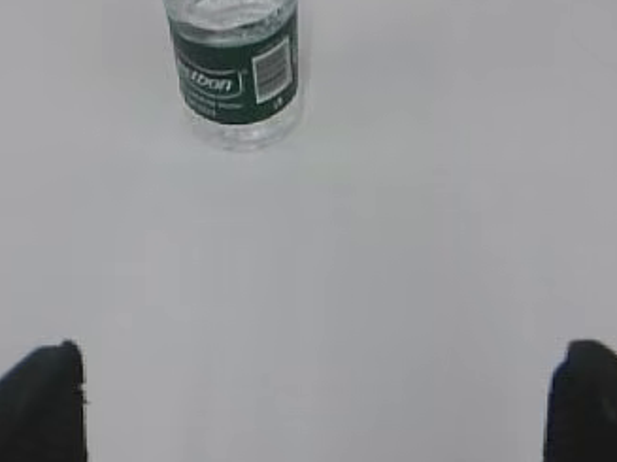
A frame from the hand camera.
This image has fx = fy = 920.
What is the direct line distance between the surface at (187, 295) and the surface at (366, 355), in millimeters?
about 84 mm

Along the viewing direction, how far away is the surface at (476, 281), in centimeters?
about 41.6 cm

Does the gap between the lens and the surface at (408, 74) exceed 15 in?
yes

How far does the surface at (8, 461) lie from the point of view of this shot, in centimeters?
about 9.4 cm

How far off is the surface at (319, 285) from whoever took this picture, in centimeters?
about 41.6 cm

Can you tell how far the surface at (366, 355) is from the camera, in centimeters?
about 39.7 cm

